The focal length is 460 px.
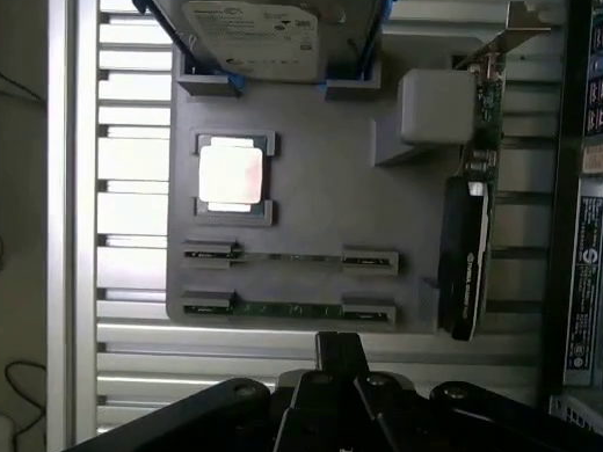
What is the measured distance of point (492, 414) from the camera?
9.6 centimetres

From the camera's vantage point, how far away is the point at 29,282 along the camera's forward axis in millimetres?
1196

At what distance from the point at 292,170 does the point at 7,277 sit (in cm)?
118.3

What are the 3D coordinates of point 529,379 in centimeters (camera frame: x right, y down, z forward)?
(16.6, 11.2, 33.1)

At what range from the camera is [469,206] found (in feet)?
0.810

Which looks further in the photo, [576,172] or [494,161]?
[576,172]

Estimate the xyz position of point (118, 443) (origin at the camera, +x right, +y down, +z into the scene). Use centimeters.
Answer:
(-3.3, 4.0, 8.3)

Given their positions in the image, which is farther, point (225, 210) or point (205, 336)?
point (205, 336)

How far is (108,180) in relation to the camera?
332mm

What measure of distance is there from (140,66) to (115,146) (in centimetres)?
6.1

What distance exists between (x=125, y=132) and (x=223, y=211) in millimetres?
96

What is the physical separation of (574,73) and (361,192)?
161 mm

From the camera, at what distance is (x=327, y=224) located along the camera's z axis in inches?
12.61

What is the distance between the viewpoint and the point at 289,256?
321 mm

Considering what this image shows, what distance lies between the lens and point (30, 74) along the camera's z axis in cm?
116.0

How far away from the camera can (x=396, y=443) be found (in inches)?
3.20

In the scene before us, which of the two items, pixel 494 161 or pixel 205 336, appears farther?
pixel 205 336
